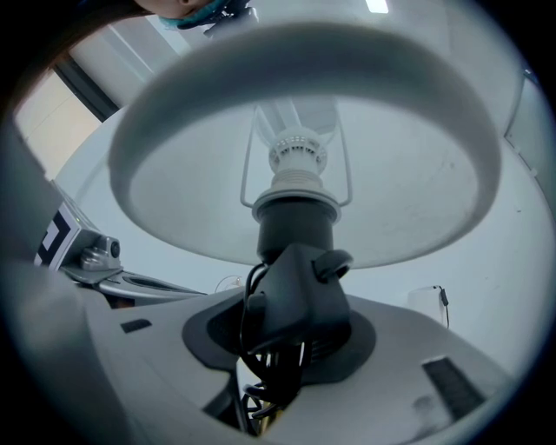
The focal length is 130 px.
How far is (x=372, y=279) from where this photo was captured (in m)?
0.521

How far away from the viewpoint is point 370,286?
51.2cm

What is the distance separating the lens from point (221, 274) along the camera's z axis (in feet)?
2.482

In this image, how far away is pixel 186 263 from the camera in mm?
581

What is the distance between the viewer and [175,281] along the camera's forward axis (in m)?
0.514

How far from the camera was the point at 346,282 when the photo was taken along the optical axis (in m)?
0.567

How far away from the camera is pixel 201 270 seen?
647 millimetres

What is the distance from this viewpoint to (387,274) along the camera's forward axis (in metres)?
0.497

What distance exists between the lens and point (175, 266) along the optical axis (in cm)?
53.1
